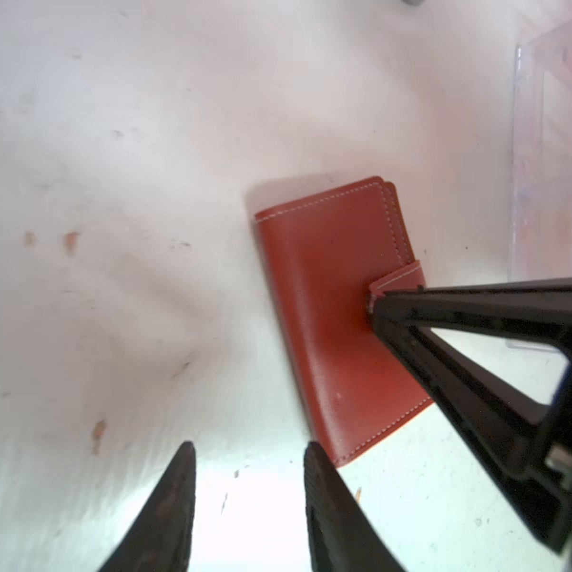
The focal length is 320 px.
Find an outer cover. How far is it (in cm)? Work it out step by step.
Pixel: (334, 239)
Opposite edges: (322, 193), (388, 433)
Size in pixels = sqrt((388 - 322)^2 + (433 - 193)^2) = 249 px
Actual size: about 10.8 cm
Depth = focal length * actual size / size in pixels = 320 * 10.8 / 249 = 13.9 cm
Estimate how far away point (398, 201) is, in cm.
15.9
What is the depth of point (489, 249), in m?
0.201
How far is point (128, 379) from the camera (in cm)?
11.7
